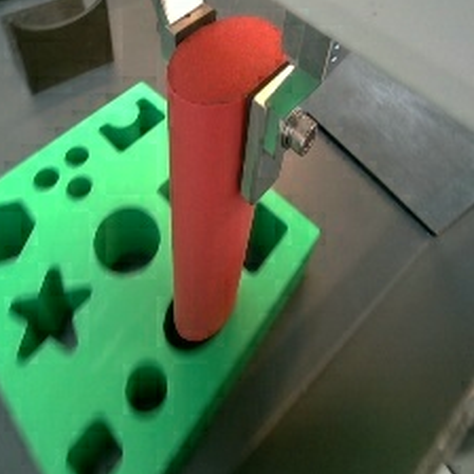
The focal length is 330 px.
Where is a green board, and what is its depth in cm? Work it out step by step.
Position in the image: (58, 271)
Edges: (40, 152), (214, 402)
Size in the image = sqrt((214 - 40)**2 + (402 - 152)**2) = 305 px
Actual size ~ 22.8 cm
Distance = focal length * actual size / size in the image = 330 * 22.8 / 305 = 24.7 cm
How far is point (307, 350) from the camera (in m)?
0.279
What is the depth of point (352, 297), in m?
0.305
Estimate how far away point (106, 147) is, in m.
0.317
